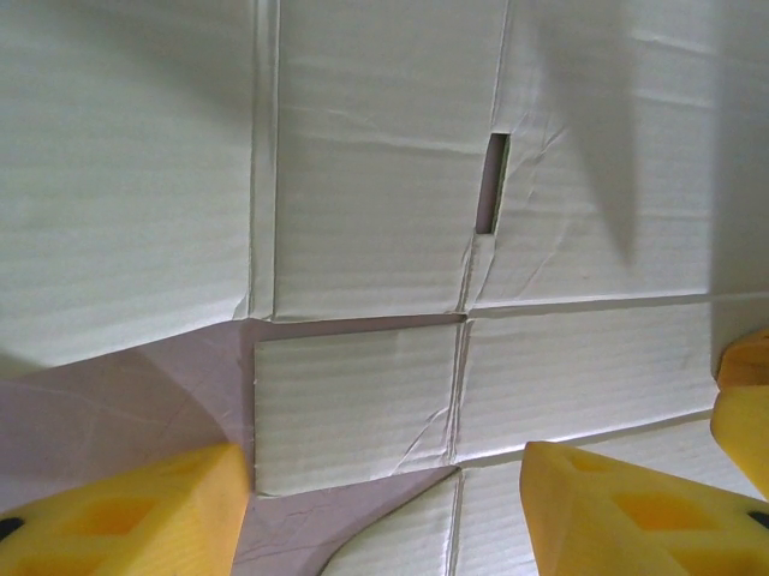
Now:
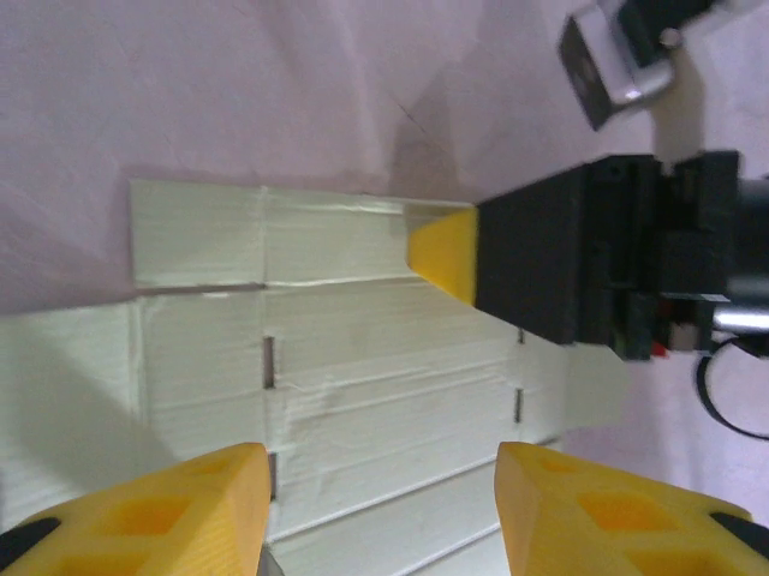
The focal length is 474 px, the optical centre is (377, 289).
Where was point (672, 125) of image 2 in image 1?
out of view
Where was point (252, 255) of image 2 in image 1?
out of view
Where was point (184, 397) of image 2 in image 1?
[362, 133]
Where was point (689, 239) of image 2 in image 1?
out of view
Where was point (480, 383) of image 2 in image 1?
out of view
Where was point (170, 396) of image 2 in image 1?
[336, 125]
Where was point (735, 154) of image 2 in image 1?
moved
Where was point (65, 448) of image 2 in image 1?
[150, 190]
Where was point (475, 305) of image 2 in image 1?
moved
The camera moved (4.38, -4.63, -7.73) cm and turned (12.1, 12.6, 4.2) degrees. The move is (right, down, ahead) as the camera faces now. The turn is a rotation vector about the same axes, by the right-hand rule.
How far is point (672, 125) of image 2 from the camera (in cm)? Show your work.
In image 1: out of view, so can't triangulate
Estimated depth ≈ 34.8 cm
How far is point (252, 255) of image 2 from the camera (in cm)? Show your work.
In image 1: out of view, so can't triangulate
Estimated depth ≈ 17.3 cm
